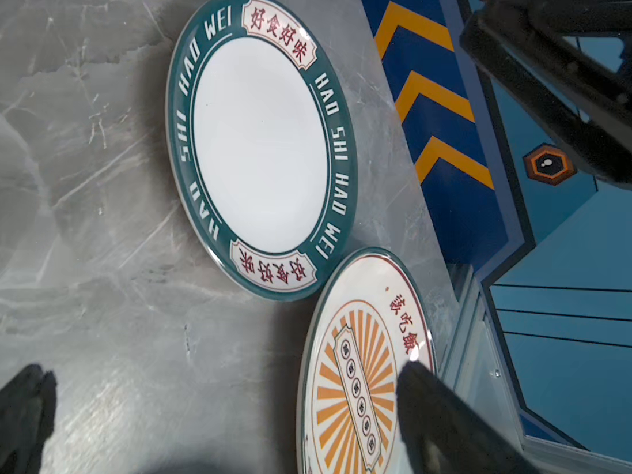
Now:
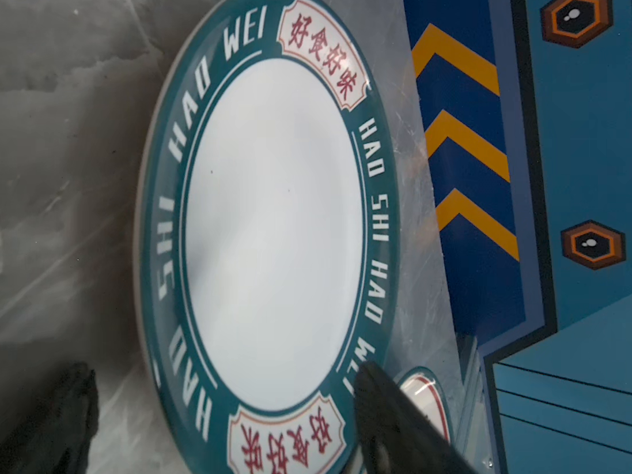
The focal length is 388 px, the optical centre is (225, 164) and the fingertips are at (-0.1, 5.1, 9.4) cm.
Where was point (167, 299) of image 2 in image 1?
[186, 164]
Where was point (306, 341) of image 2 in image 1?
[285, 218]
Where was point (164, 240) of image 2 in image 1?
[182, 134]
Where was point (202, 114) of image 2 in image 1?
[197, 70]
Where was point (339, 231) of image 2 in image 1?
[306, 152]
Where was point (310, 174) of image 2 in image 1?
[278, 111]
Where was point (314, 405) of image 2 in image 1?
[293, 256]
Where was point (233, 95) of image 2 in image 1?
[216, 60]
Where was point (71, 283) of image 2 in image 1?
[138, 158]
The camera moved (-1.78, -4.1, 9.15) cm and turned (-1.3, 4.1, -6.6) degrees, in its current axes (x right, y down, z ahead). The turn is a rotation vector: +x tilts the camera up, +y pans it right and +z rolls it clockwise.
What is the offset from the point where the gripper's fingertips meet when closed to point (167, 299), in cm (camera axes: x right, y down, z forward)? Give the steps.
Same point in image 1: (186, 164)
Lens distortion: small
Without the rotation = (186, 164) rotated by (1.3, -4.1, 6.6) degrees = (159, 149)
Disparity in y = 149 - 299 = -150 px
Pixels from centre = 149 - 164 = -15 px
Depth = (focal length * move down - pixels from centre * move ahead) / disparity = (388 * (-4.1) - (-15) * 9.15) / (-150) = (-1590.8 - (-137.25)) / (-150) = -1453.55 / (-150) = 9.7 cm
Right of the camera ~ -1.4 cm
Down from the camera ~ 3.1 cm
Offset = (right, down, depth) - fingertips = (-1.4, 3.1, 9.7) - (-0.1, 5.1, 9.4) = (-1.3, -2.0, 0.3) cm
Is that point where the fingertips would close? maybe
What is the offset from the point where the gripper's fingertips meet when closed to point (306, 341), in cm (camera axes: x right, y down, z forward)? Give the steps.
Same point in image 1: (285, 218)
Lens distortion: small
Without the rotation = (285, 218) rotated by (1.3, -4.1, 6.6) degrees = (251, 214)
Disparity in y = 214 - 341 = -127 px
Pixels from centre = 214 - 164 = 50 px
Depth = (focal length * move down - pixels from centre * move ahead) / disparity = (388 * (-4.1) - 50 * 9.15) / (-127) = (-1590.8 - 457.5) / (-127) = -2048.3 / (-127) = 16.1 cm
Right of the camera ~ 3.4 cm
Down from the camera ~ 6.9 cm
Offset = (right, down, depth) - fingertips = (3.4, 6.9, 16.1) - (-0.1, 5.1, 9.4) = (3.5, 1.8, 6.7) cm
Is that point where the fingertips would close? no
